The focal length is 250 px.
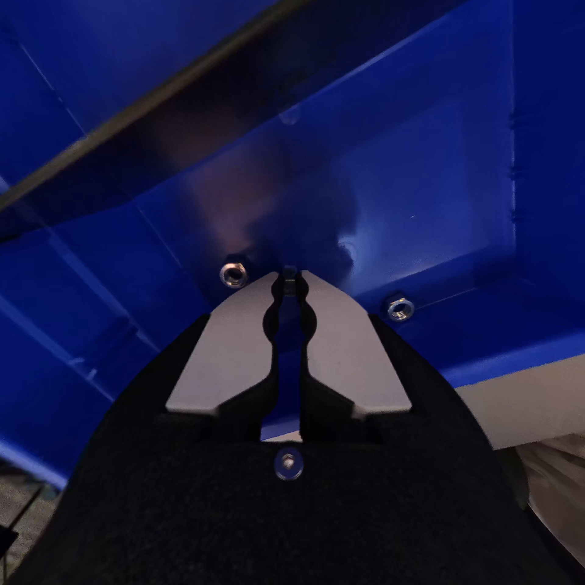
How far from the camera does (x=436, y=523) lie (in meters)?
0.042

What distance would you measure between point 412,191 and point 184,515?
0.487ft

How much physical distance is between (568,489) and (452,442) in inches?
17.49

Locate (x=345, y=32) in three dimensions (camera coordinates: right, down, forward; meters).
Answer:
(0.017, -0.085, 0.080)

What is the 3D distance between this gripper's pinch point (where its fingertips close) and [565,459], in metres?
0.439

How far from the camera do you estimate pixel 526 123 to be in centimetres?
10.7

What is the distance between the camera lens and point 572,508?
296 millimetres

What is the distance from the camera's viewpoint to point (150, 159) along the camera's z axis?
0.120 m

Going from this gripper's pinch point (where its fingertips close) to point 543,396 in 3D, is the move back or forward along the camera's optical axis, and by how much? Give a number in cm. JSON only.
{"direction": "forward", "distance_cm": 5.7}

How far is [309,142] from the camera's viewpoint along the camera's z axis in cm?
11.7

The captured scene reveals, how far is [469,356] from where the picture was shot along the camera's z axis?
12.3 cm

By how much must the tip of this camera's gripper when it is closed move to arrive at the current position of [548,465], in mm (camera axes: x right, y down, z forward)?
(342, 239, 183)

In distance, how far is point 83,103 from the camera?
0.110m

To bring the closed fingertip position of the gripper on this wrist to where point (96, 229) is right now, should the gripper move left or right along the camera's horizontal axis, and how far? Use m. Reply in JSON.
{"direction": "left", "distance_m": 0.084}

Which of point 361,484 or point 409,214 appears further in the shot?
point 409,214

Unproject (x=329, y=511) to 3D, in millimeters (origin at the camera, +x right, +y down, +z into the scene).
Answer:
(6, 38, 43)

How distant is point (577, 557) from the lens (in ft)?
0.941

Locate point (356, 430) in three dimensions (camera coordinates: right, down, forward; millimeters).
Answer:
(15, 33, 58)

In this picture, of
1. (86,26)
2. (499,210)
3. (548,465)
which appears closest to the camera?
(86,26)

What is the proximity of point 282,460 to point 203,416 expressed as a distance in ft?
0.076

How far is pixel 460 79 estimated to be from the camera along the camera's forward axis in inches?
4.15

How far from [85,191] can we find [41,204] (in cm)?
2.4

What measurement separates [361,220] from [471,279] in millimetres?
80

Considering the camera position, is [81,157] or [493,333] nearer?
[81,157]

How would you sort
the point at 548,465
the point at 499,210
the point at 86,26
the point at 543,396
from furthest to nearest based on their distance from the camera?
the point at 548,465 > the point at 543,396 > the point at 499,210 > the point at 86,26

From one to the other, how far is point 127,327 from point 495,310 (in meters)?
0.185

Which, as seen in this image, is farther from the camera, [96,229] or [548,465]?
[548,465]
